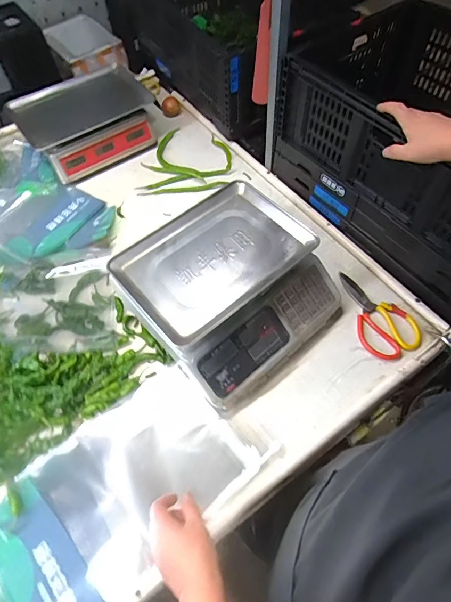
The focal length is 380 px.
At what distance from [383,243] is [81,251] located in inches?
26.78

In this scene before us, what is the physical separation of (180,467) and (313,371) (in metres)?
0.293

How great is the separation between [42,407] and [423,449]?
2.052 ft

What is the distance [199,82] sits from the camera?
1.067 m

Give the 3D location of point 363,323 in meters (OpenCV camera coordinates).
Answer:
(0.278, 0.046, 0.759)

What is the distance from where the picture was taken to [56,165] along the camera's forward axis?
0.971 meters

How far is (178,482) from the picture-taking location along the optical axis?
63.3cm

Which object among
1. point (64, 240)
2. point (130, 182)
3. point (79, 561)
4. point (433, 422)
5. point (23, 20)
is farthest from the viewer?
point (23, 20)

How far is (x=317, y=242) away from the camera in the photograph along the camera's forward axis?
0.698 m

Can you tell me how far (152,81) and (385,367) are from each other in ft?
3.895

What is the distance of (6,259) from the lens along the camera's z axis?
0.864 meters

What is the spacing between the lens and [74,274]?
82.5 centimetres

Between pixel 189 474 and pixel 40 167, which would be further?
pixel 40 167

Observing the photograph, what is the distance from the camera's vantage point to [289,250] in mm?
702

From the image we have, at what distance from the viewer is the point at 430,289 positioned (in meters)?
0.749

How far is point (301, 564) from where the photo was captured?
362 millimetres

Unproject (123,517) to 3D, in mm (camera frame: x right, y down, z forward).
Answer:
(-158, 337, 598)

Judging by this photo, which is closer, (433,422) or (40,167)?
(433,422)

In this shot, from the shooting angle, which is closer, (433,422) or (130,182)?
(433,422)

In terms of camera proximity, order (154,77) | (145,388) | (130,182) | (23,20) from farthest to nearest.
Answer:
1. (23,20)
2. (154,77)
3. (130,182)
4. (145,388)

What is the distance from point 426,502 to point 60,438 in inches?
23.47

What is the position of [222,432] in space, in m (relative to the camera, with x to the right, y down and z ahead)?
(-0.005, 0.230, 0.665)

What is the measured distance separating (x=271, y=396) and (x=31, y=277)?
57.7 centimetres
